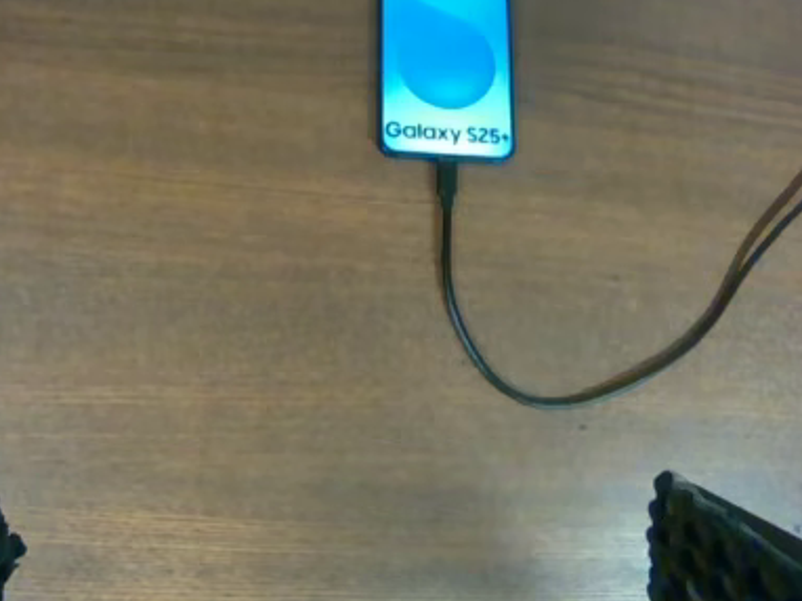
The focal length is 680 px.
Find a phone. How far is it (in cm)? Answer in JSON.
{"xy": [448, 110], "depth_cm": 37.0}
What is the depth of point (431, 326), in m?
0.357
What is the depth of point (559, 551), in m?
0.348
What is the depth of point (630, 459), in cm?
36.3
